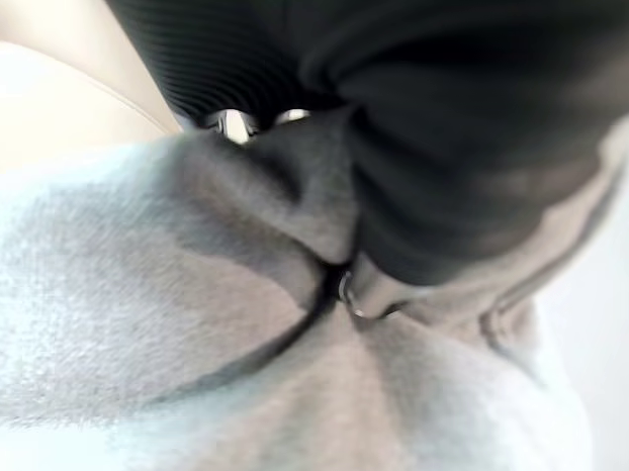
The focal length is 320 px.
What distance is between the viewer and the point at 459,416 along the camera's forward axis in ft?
0.29

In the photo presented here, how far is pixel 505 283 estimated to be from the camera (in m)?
0.09

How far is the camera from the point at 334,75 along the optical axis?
0.06 metres

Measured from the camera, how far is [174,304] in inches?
3.07

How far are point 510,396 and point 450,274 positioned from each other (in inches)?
1.93

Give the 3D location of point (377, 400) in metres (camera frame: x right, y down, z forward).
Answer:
(0.018, 0.048, 0.090)

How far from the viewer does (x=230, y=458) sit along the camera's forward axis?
0.08 meters

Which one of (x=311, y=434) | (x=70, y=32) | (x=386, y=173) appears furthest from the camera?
(x=70, y=32)

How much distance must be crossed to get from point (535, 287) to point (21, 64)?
0.42 m

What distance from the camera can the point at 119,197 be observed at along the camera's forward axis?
81 millimetres

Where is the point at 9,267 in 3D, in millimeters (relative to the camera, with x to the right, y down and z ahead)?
(-70, 7, 74)

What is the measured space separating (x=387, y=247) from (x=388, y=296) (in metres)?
0.02

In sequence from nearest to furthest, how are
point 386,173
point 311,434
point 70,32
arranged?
point 386,173 → point 311,434 → point 70,32

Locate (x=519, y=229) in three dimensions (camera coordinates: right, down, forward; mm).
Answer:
(42, -1, 65)

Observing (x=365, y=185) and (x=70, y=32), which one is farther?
(x=70, y=32)

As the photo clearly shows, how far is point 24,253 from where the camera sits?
75 mm

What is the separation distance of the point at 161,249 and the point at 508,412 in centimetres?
10.5

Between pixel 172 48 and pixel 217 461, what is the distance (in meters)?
0.09

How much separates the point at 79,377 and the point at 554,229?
0.12m

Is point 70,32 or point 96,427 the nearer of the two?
point 96,427

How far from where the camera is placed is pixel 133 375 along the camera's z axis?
7.5 cm

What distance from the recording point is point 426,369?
0.307ft

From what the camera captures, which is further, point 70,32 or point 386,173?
point 70,32
